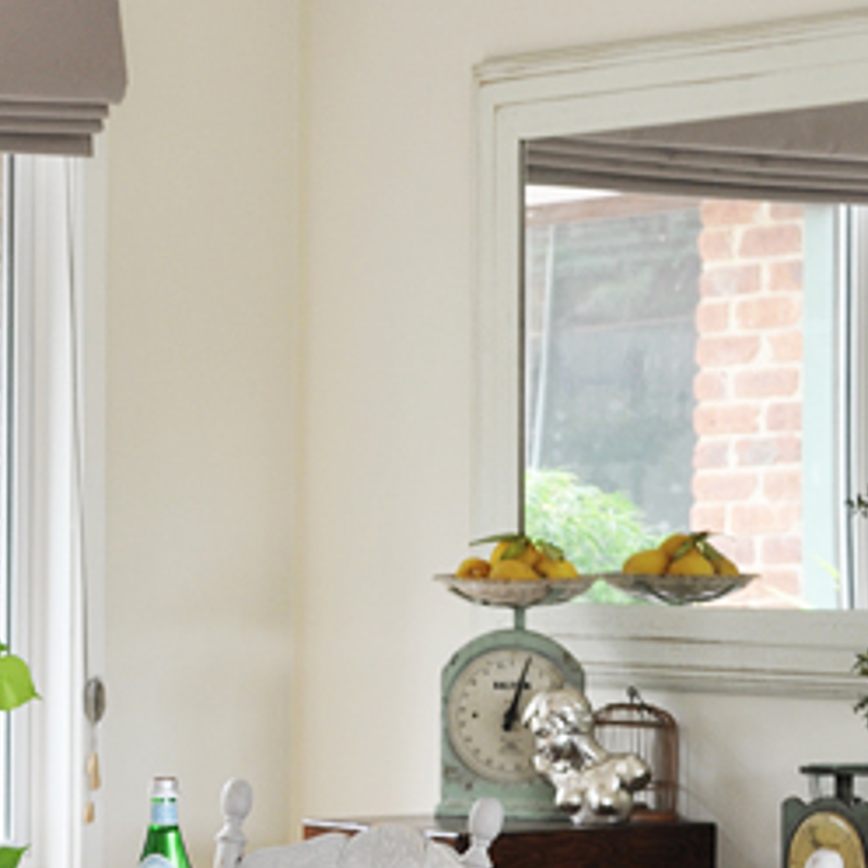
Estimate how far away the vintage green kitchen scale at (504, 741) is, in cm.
438.3
